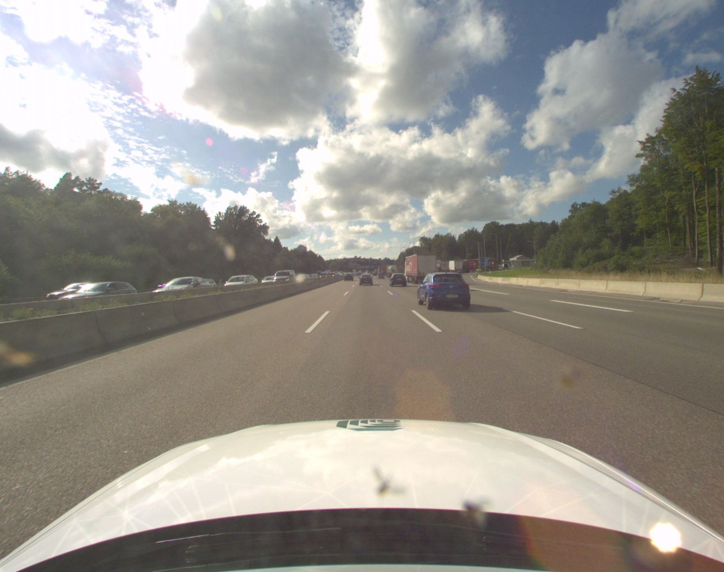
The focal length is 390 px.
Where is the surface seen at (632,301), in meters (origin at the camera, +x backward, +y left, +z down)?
(-18.19, -12.60, 0.70)

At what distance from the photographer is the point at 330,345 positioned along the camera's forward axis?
8.39 meters

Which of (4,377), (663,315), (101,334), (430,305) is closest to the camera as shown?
(4,377)

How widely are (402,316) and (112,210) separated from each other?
73.6m

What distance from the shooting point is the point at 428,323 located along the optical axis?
463 inches

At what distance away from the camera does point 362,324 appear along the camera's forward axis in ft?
38.7

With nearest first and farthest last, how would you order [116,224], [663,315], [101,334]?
1. [101,334]
2. [663,315]
3. [116,224]

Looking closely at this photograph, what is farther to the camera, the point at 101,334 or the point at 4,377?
the point at 101,334

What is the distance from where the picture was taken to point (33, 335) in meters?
7.14

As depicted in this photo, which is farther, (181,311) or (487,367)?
(181,311)

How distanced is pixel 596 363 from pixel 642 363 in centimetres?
70

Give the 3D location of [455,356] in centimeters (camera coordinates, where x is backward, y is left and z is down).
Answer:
(-708, -169, 126)

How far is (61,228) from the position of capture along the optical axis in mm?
55081

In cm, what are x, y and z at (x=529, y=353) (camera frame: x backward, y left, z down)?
(-720, -307, 122)

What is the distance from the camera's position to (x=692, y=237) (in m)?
76.3

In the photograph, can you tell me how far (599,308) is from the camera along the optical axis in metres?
15.3

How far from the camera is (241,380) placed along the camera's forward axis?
582 cm

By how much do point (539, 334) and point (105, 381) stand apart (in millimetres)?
8671

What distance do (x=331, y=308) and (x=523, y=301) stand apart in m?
9.51

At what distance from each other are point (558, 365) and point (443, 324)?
17.3 ft

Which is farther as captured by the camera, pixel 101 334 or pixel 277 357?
pixel 101 334

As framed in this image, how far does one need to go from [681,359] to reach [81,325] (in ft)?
37.5

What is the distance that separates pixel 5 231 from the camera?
158 feet
